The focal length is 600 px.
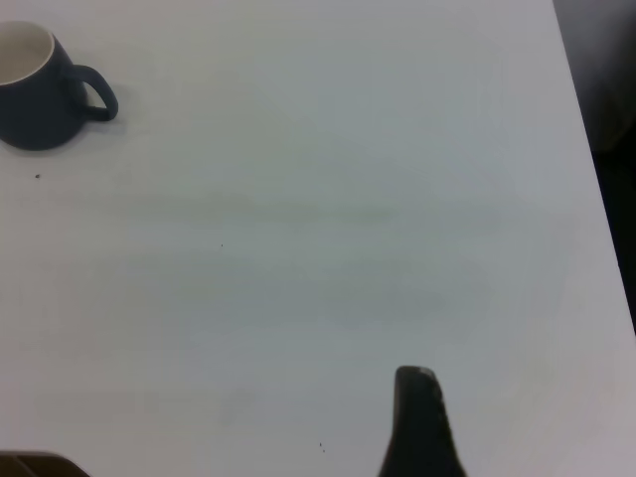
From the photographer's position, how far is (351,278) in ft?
1.66

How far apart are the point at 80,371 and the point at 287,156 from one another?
25.5cm

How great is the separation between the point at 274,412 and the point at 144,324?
127 mm

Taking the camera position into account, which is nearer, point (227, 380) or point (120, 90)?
point (227, 380)

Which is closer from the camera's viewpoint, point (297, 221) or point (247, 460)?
point (247, 460)

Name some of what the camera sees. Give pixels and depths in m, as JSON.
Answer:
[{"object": "cup", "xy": [35, 89], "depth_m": 0.507}]

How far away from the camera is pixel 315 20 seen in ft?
2.10

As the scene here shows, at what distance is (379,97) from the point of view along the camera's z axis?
59.4cm

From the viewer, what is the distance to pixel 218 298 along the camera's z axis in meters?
0.50

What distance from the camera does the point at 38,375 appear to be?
0.47 meters

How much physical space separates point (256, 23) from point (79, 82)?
0.649ft

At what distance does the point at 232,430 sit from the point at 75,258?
19.9 centimetres

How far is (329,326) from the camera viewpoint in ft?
1.59

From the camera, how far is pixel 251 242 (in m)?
0.52

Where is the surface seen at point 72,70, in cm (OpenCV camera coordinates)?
(-20.7, -14.9, 52.4)

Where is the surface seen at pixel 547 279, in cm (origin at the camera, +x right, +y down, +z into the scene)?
(19.4, 3.0, 50.5)

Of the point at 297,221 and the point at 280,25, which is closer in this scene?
the point at 297,221

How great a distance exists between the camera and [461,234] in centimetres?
52.5
